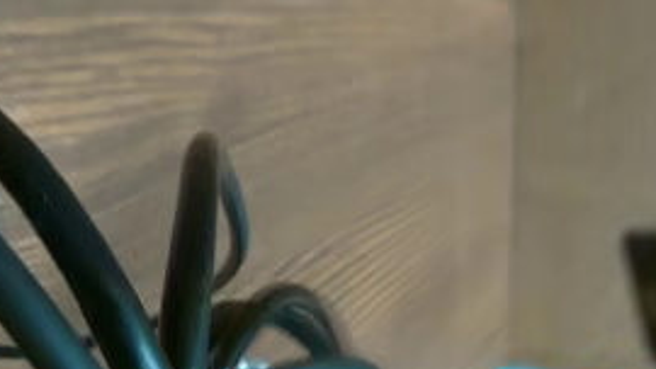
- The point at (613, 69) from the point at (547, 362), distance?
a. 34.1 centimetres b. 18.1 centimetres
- a
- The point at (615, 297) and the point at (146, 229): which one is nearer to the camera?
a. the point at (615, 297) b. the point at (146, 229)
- b
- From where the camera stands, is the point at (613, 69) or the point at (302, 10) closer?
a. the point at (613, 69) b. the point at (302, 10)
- b
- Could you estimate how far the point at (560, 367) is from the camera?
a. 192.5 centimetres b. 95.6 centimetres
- b
